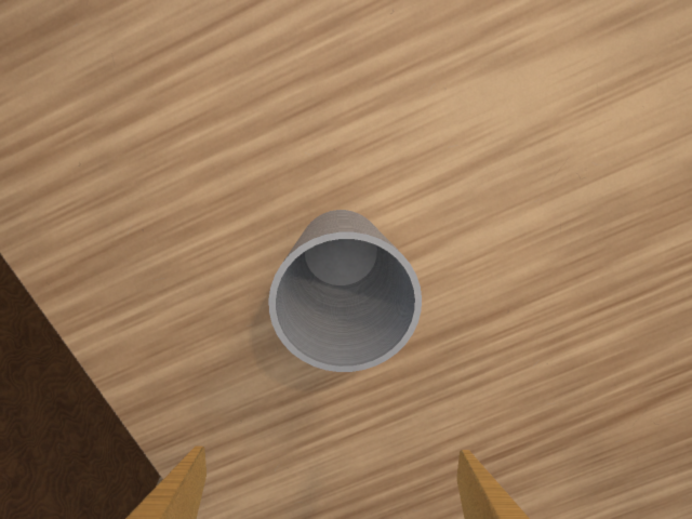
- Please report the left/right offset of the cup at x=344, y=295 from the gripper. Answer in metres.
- right 0.004 m
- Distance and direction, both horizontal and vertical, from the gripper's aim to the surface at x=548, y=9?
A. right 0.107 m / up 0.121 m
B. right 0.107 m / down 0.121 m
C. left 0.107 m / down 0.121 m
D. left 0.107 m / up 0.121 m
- A
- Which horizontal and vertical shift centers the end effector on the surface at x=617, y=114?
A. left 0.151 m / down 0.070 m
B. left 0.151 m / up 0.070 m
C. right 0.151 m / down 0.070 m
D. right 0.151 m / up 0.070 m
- D
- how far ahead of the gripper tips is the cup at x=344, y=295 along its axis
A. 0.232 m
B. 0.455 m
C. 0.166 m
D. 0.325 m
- C
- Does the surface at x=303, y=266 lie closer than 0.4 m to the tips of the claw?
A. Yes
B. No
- A
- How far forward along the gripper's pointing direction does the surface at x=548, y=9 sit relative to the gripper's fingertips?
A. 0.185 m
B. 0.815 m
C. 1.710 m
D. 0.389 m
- A
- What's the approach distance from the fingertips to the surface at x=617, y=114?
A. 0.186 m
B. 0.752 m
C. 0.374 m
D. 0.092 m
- A
